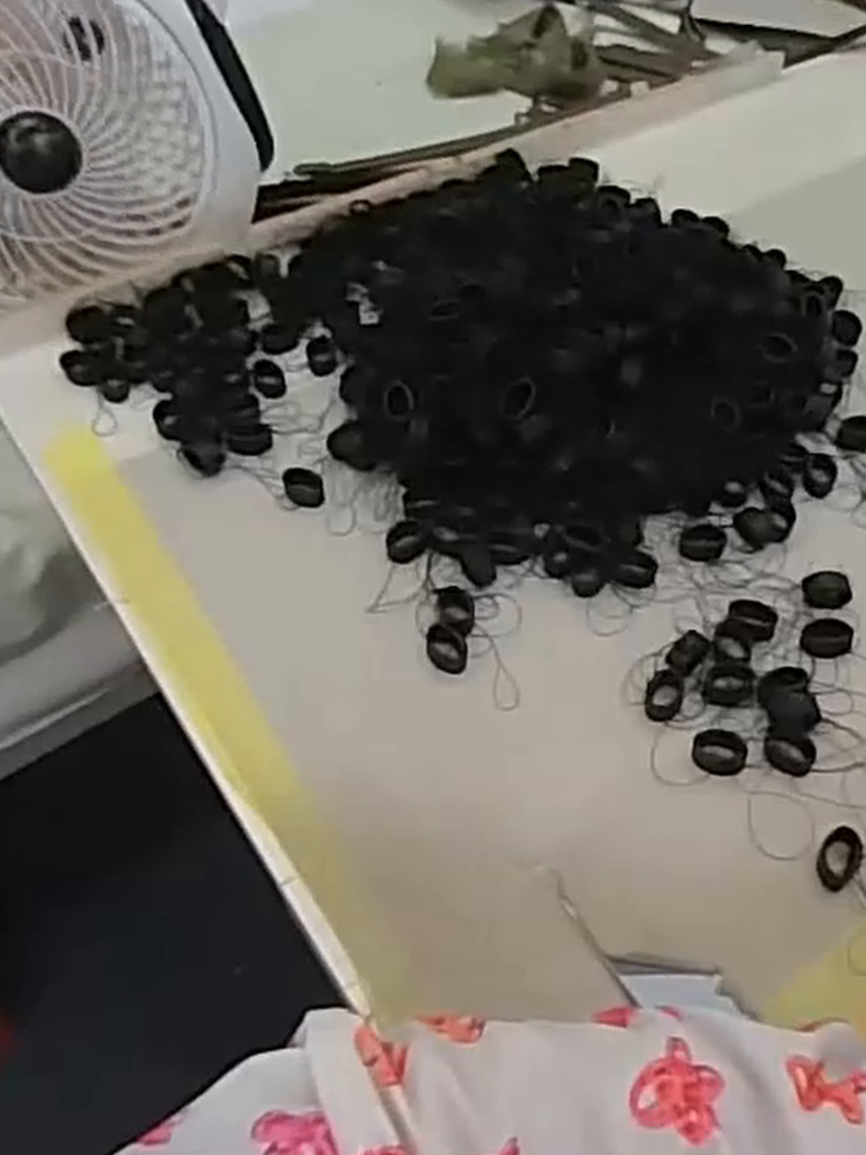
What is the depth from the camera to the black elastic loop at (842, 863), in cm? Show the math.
Edges: (838, 826), (838, 892)
Real size across the view ≈ 2.4 cm
Size in the image = 892 - 826 = 66 px
Focal length ≈ 1060 px
Distance = focal length · real size / size in the image = 1060 · 2.4 / 66 = 38.5 cm
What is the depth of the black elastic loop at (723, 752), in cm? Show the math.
Edges: (691, 751), (748, 751)
Real size across the view ≈ 2.2 cm
Size in the image = 748 - 691 = 57 px
Distance = focal length · real size / size in the image = 1060 · 2.2 / 57 = 40.9 cm
